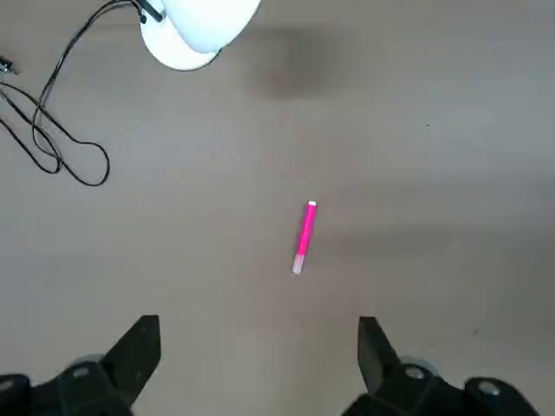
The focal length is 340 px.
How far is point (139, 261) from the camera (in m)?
0.613
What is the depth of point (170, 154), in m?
0.587
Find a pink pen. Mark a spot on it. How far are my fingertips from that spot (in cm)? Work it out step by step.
Where the fingertips would meet: pixel (261, 321), depth ~ 15.6 cm
Pink pen: pixel (310, 207), depth ~ 58.5 cm
Ahead = object depth - fingertip depth = 58.5 - 15.6 = 42.9 cm
Right of the fingertips ~ 6.3 cm
Down from the fingertips ~ -6.0 cm
Total distance = sqrt(ahead**2 + right**2 + down**2) = sqrt(42.9**2 + 6.3**2 + (-6.0)**2) = 43.8 cm
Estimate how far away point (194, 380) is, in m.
0.644
